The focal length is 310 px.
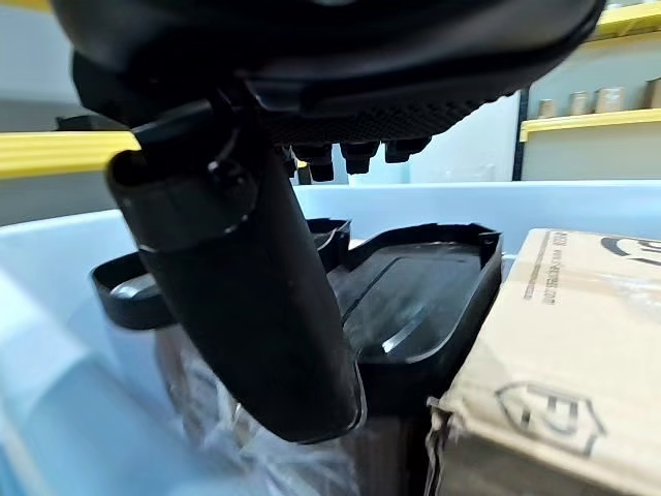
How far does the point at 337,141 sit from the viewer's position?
0.083 meters

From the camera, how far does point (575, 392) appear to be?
0.311ft

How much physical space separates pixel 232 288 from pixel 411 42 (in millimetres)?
57

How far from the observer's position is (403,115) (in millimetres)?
71

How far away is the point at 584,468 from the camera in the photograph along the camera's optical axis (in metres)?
0.079

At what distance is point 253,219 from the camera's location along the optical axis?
61 millimetres

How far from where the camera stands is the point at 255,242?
62 millimetres

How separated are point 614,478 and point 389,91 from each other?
10.7cm

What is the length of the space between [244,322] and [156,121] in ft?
0.144

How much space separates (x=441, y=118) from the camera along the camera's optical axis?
0.073 m

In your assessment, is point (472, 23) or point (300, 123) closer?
point (472, 23)

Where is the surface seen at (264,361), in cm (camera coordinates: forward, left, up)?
(7.5, 1.5, -2.5)

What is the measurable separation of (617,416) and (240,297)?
0.361 ft

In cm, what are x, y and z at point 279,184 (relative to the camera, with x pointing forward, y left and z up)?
(6.8, 1.1, 1.6)

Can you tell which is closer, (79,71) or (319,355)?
(79,71)

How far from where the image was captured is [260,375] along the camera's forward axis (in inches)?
3.03

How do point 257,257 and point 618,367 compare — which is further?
point 618,367

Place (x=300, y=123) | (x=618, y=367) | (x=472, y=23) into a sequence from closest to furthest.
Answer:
1. (x=472, y=23)
2. (x=300, y=123)
3. (x=618, y=367)

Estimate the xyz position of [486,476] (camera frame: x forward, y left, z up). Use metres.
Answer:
(0.095, -0.049, -0.068)

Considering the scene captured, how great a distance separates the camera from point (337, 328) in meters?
0.086

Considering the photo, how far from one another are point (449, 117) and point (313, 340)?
0.062 meters

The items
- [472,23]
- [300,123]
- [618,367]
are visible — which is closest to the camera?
[472,23]
